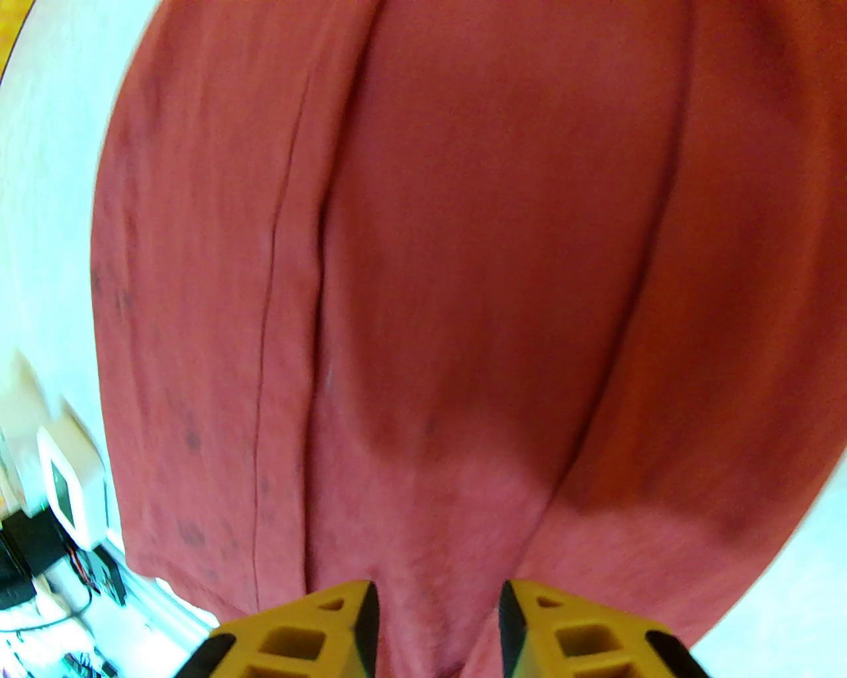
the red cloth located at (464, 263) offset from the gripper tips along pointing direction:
5 centimetres
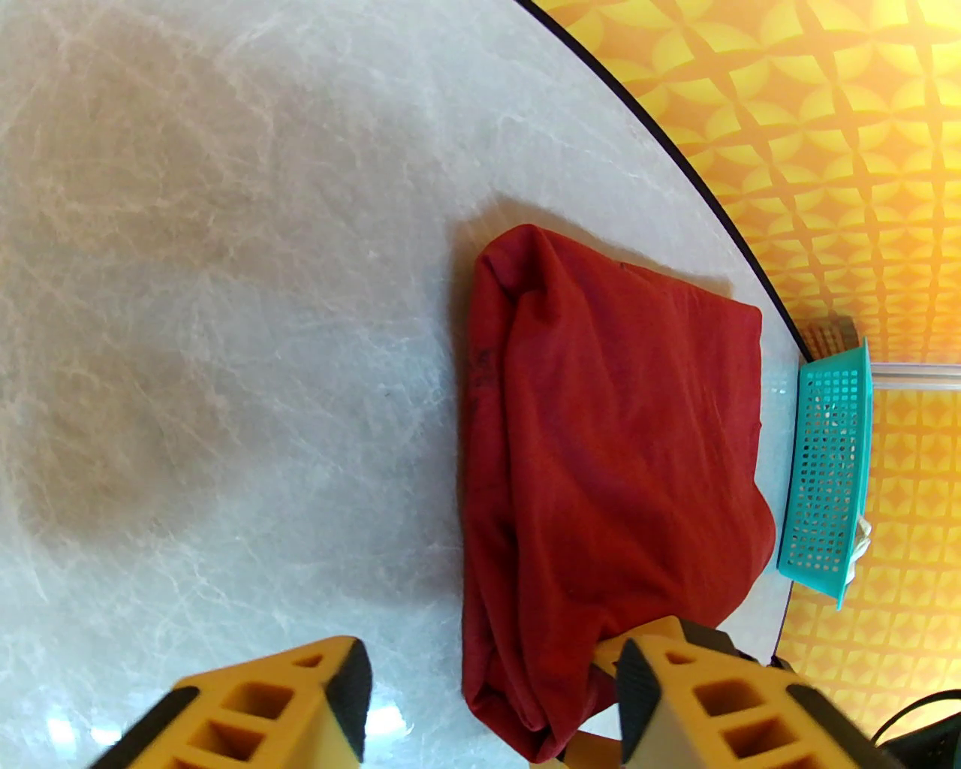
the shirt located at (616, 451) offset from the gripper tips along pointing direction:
10 centimetres
